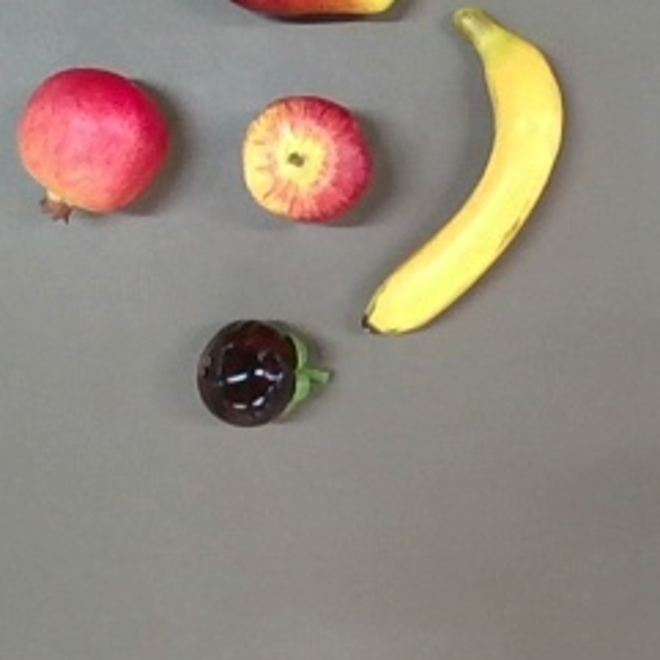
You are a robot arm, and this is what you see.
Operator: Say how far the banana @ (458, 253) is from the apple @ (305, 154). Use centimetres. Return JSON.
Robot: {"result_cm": 10.2}
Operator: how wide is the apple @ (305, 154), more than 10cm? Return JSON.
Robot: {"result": false}
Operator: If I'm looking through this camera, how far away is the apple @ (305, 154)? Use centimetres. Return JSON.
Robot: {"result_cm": 56.6}
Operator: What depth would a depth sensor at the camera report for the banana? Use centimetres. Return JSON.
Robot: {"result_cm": 59.9}
